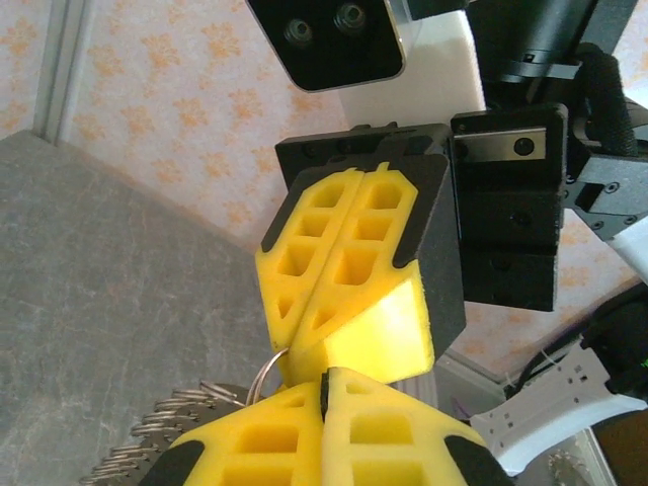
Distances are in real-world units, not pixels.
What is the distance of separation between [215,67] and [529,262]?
0.575 m

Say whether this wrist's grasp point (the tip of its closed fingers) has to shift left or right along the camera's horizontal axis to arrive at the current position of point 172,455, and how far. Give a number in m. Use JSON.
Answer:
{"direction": "left", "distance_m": 0.024}

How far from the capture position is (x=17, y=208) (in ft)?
1.747

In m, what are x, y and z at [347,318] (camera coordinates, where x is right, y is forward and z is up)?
(0.007, 0.092, -0.017)

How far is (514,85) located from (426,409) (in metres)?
0.166

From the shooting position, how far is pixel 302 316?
0.098 m

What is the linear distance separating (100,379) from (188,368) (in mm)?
103

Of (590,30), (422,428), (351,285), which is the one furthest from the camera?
(590,30)

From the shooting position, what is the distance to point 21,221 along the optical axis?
1.715 ft

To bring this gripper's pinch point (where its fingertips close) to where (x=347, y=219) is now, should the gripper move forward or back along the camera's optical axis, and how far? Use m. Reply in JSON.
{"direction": "forward", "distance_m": 0.018}

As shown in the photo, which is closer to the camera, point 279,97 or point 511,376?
point 279,97

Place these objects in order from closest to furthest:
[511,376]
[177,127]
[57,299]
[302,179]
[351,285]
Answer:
[351,285] → [302,179] → [57,299] → [177,127] → [511,376]

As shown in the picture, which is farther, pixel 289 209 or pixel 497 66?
pixel 497 66

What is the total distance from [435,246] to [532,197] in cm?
4.6

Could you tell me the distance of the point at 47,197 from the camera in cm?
56.9

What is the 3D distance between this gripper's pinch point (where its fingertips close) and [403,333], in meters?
0.024

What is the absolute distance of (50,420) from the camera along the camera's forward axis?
15.51 inches

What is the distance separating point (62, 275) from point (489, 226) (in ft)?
1.747

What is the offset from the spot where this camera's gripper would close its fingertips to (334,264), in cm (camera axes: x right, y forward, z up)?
(0.3, 1.0, 2.9)

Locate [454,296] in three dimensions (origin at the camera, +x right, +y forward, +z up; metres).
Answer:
(0.040, 0.118, -0.015)

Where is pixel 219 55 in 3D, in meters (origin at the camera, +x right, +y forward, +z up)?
(-0.146, 0.579, 0.276)

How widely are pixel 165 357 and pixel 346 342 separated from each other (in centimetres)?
47.3

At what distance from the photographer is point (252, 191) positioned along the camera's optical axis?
705 mm

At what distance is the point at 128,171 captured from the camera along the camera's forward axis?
713 mm

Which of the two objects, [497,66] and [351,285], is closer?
[351,285]

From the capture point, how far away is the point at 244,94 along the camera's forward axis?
1.994ft

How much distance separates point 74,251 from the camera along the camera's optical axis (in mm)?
534
